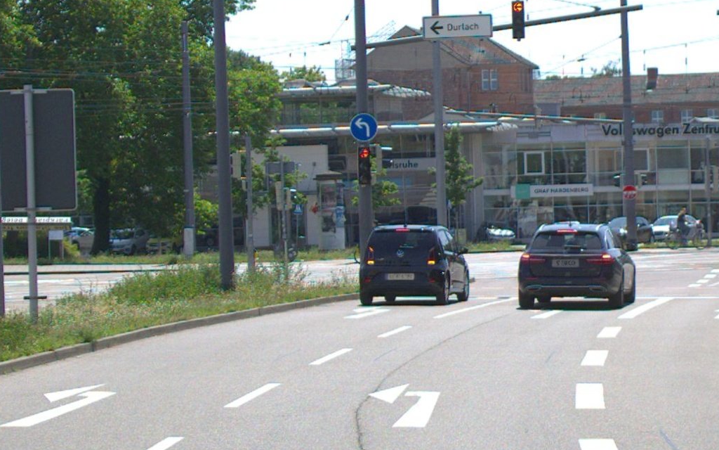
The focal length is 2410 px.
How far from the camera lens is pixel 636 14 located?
169ft

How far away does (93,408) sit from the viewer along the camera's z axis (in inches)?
812

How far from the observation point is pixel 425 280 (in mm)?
43598

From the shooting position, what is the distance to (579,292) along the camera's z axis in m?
41.9

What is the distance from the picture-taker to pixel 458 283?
43877 millimetres

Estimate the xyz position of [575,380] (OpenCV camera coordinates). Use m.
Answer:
(2.15, 1.54, 23.97)

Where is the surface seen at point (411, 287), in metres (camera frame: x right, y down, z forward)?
(0.94, 1.13, 43.83)

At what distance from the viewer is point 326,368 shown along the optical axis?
25881mm

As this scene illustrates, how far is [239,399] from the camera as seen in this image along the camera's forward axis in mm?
21440

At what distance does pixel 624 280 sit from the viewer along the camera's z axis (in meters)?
41.5

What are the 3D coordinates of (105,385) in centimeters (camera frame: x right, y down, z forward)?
(-249, 156, 2363)

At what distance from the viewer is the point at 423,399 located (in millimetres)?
21652
